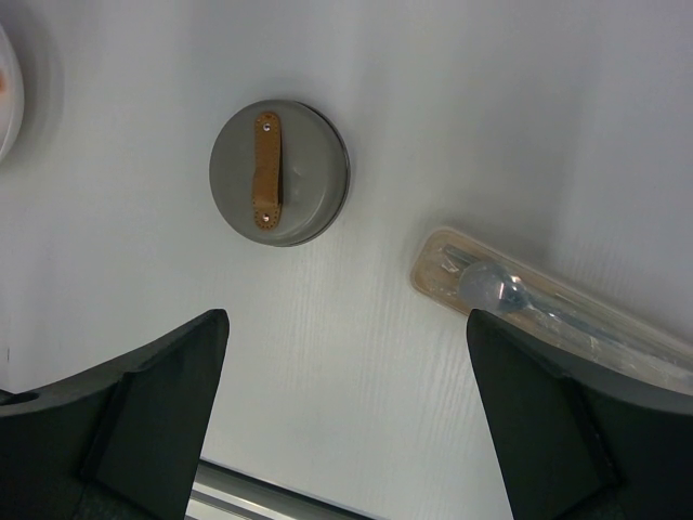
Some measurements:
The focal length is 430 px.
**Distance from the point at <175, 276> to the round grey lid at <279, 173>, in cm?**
14.5 cm

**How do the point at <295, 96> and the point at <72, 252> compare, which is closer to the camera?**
the point at <295, 96>

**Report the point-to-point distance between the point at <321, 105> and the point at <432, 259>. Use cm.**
14.0 cm

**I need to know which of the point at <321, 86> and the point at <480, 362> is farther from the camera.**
the point at <321, 86>

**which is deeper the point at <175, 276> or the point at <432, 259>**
the point at <175, 276>

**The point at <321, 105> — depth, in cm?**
31.2 cm

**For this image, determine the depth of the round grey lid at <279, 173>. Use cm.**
29.8 cm

